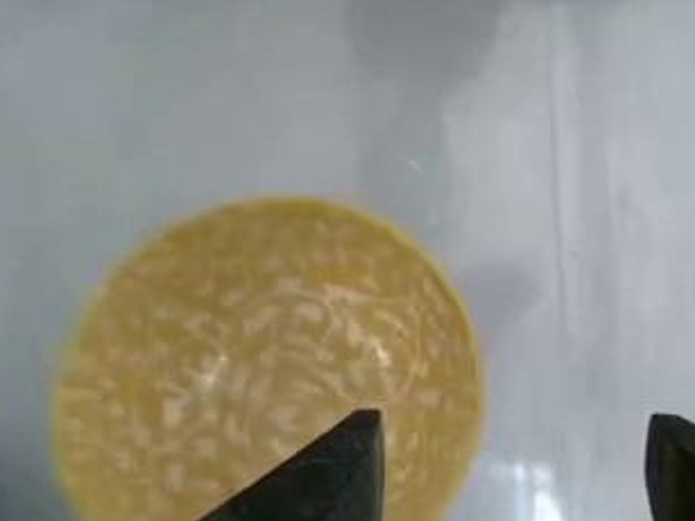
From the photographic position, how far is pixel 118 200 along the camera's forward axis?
268 mm

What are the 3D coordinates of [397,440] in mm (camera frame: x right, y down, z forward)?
(16, 55, 222)

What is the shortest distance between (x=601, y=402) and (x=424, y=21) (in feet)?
0.530

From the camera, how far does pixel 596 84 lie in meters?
0.280

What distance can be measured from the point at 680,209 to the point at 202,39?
189 millimetres

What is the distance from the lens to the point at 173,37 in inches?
11.48

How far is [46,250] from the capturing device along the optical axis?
0.861 feet

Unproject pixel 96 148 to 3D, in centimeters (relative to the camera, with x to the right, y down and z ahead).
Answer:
(-8.7, -3.9, 27.6)

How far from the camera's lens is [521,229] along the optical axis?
0.258 meters

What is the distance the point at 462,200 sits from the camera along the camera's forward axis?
0.264 meters

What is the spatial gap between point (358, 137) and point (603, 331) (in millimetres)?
113

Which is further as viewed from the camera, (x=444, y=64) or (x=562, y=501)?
(x=444, y=64)

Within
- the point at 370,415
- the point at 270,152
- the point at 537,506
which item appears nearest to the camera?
the point at 370,415

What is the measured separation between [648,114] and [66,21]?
22.1cm

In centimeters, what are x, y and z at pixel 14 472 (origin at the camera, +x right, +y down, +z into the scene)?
(-10.2, 6.6, 23.7)

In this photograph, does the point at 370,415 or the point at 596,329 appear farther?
the point at 596,329

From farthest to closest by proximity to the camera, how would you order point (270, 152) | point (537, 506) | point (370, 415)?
1. point (270, 152)
2. point (537, 506)
3. point (370, 415)

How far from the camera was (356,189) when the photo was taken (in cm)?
26.7

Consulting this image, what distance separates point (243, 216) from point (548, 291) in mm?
105

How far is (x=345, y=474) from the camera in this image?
3.24 inches

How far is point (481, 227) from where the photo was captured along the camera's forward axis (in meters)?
0.259

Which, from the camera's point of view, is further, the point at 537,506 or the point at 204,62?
the point at 204,62

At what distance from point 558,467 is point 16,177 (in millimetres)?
209
